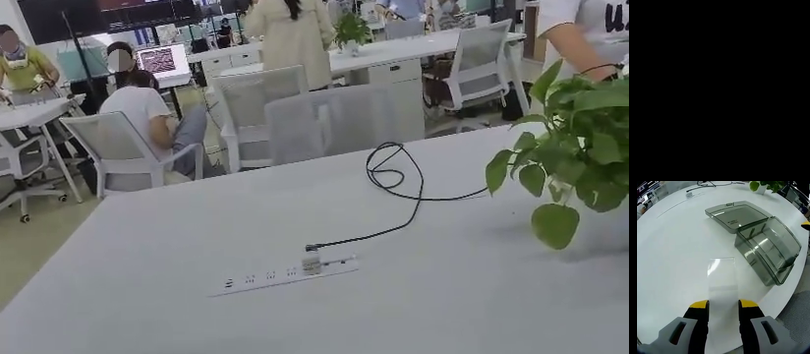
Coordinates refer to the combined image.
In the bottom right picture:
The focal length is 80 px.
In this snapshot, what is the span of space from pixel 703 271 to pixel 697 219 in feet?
0.534

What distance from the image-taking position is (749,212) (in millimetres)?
171

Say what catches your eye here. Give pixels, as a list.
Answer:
- smoky clear plastic box (768, 251)
- clear divider sheet (721, 274)

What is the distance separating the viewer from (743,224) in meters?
0.142

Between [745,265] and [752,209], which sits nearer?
[745,265]

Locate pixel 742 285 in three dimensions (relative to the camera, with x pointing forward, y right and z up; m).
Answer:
(0.136, 0.036, -0.033)

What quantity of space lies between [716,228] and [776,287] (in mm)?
200

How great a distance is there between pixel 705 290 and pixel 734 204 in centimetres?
25.5

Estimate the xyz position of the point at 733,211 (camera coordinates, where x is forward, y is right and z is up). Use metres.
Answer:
(0.168, 0.029, 0.156)

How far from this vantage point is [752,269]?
14.5 cm

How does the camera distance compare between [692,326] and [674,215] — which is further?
[674,215]

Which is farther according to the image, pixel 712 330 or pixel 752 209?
pixel 752 209

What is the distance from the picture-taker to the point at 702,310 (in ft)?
0.249

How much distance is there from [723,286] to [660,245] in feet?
0.687

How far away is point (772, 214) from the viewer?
0.227 metres

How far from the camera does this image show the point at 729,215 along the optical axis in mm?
158

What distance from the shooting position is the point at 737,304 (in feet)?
0.410

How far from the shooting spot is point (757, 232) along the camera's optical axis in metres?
0.171
